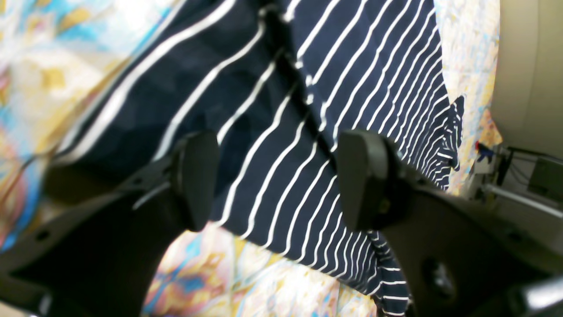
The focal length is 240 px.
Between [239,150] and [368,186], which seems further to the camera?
[239,150]

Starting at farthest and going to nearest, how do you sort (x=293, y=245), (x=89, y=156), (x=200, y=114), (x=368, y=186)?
(x=293, y=245)
(x=200, y=114)
(x=89, y=156)
(x=368, y=186)

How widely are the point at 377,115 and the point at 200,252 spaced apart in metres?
0.254

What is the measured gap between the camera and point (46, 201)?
103 mm

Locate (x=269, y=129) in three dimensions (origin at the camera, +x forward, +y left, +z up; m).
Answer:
(0.183, 0.013, 0.024)

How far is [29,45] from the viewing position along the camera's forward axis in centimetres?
8.7

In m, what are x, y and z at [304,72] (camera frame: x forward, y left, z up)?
(0.187, -0.014, 0.069)

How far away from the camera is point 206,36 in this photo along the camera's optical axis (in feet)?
0.421

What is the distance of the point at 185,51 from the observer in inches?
4.87

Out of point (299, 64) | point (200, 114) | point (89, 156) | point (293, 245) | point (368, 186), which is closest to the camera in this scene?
point (368, 186)

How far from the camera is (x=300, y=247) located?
245 mm

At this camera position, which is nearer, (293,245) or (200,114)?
(200,114)

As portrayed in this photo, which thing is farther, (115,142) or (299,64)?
(299,64)

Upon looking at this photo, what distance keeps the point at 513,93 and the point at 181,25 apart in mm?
1070

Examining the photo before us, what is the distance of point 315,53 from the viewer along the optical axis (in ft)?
0.628

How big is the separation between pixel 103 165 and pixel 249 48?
0.104 m

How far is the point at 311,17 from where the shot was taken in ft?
0.584

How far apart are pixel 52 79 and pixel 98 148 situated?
32mm

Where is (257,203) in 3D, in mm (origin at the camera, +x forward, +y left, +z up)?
(193, 23, -34)

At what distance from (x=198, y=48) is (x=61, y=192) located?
0.309ft

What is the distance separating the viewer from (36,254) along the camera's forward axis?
0.047 meters

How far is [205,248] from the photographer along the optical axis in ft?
0.547

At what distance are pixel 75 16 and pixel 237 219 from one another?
14.1cm
